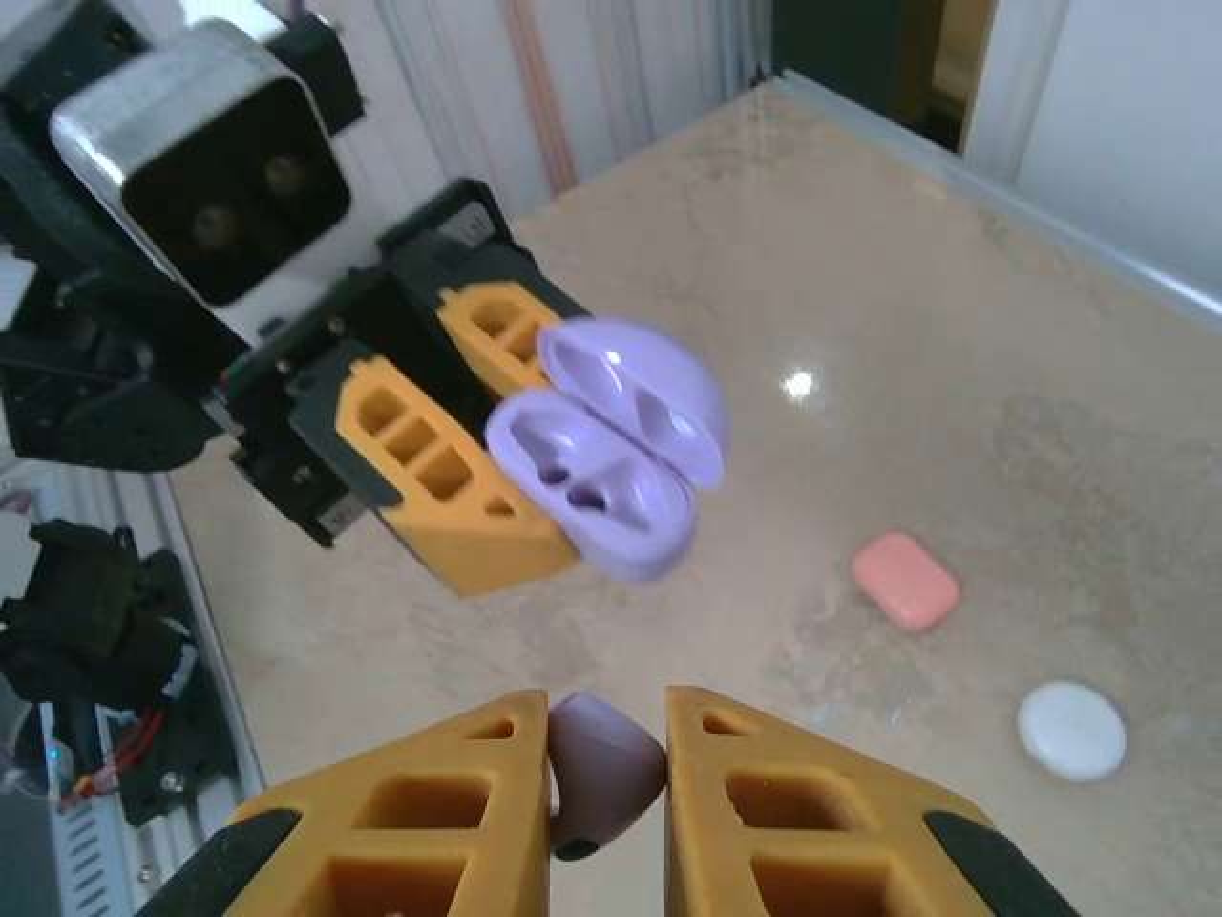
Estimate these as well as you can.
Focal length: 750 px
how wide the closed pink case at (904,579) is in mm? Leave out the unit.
59
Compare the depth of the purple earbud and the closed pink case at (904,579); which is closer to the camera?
purple earbud
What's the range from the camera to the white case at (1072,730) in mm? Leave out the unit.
388
